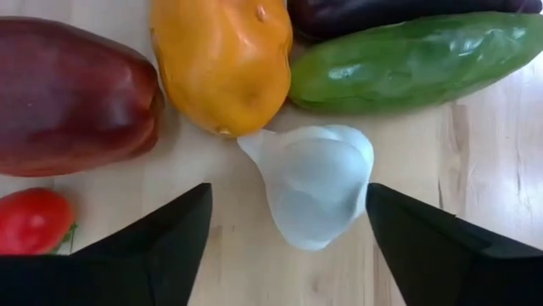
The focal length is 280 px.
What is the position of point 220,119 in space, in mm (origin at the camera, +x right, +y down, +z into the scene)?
(-21, -13, 118)

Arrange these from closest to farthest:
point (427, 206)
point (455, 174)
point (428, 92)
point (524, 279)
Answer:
point (524, 279) < point (427, 206) < point (428, 92) < point (455, 174)

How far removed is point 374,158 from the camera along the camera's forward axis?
167mm

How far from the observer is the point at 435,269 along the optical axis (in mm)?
73

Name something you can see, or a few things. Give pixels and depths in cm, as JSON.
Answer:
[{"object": "orange pepper", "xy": [222, 63], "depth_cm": 10.4}, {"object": "white bulb", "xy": [314, 184], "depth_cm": 10.8}, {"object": "green cucumber", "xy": [407, 62], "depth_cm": 13.8}]

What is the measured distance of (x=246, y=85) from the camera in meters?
0.111

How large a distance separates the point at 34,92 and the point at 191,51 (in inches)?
2.17

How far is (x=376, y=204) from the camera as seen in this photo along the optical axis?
105mm

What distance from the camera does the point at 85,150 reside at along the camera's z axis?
106 mm

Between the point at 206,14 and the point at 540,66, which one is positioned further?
the point at 540,66

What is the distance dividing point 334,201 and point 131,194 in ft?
0.358

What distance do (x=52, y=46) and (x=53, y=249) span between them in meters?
0.095

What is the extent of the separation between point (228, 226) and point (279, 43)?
98mm

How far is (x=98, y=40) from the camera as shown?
0.361 ft

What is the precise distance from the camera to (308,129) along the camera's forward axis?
124 millimetres

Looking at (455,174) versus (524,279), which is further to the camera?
(455,174)

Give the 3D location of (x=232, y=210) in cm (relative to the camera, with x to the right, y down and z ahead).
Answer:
(-2.1, 3.3, 15.4)

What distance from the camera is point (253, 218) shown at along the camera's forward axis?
15.5cm
